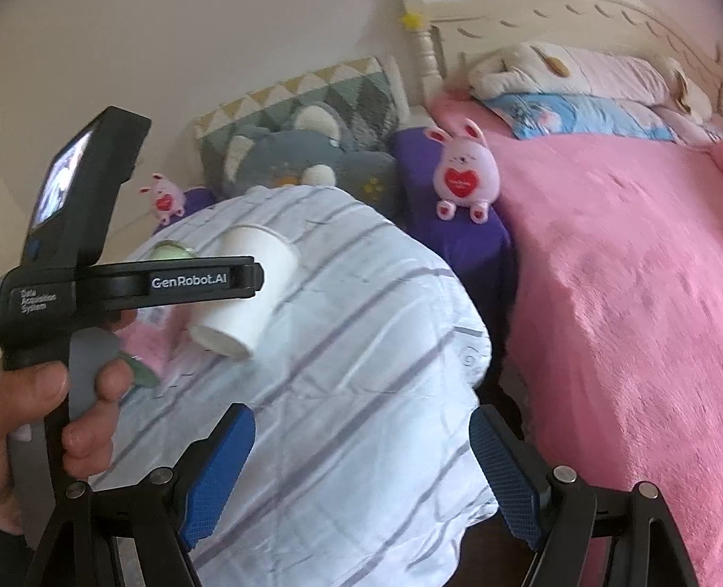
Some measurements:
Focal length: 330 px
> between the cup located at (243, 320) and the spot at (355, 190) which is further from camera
The spot at (355, 190), by depth.
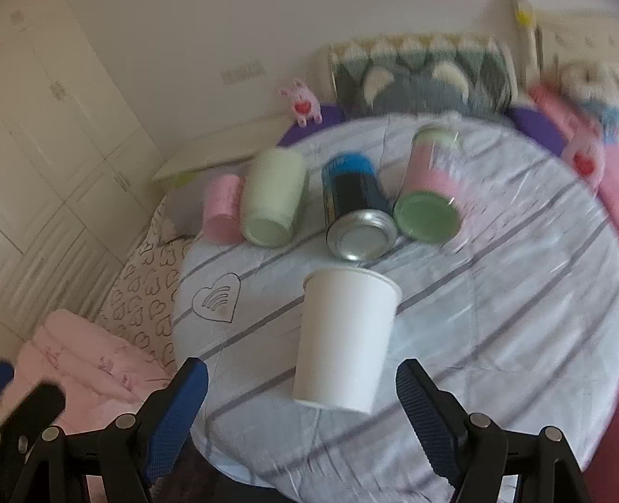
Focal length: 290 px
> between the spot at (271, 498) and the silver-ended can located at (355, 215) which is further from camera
The spot at (271, 498), by depth.
